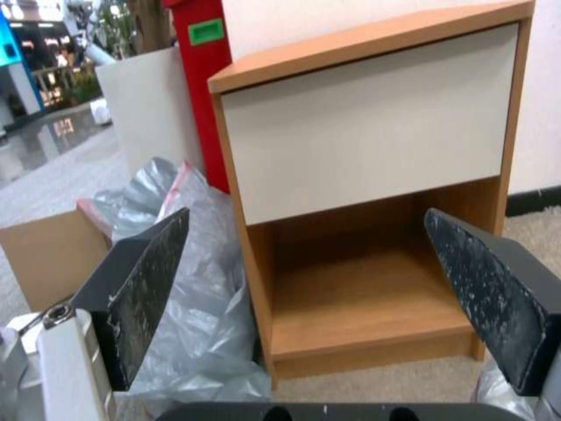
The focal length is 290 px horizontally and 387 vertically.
### Report the depth value at pixel (31, 179).
(A) 226.2 centimeters (B) 355.4 centimeters (C) 143.9 centimeters
(A)

### What's the camera's distance to the red bin at (201, 65)?
(A) 31.7 centimeters (B) 82.1 centimeters (C) 19.7 centimeters (D) 51.0 centimeters
(B)

### Less than 130 centimeters between the lens and pixel (380, 335)?
(A) No (B) Yes
(B)

### How far off is pixel (218, 45) from the red bin at (201, 65)?
(A) 12.7 centimeters (B) 6.7 centimeters
(B)

### Tell me by how much pixel (218, 45) is farther from the camera than pixel (406, 155).
(A) 26.5 centimeters (B) 64.4 centimeters (C) 41.3 centimeters (D) 100.3 centimeters
(C)

### what's the real distance pixel (307, 335) to pixel (380, 335)
(A) 13.1 centimeters (B) 18.9 centimeters (C) 9.2 centimeters
(A)

### Find the depth of pixel (307, 335).
(A) 120.1 centimeters (B) 178.9 centimeters (C) 80.6 centimeters (D) 54.0 centimeters
(D)

### Can you tell me whether pixel (515, 63) or pixel (351, 321) is closer to the camera?
(A) pixel (351, 321) (B) pixel (515, 63)
(B)

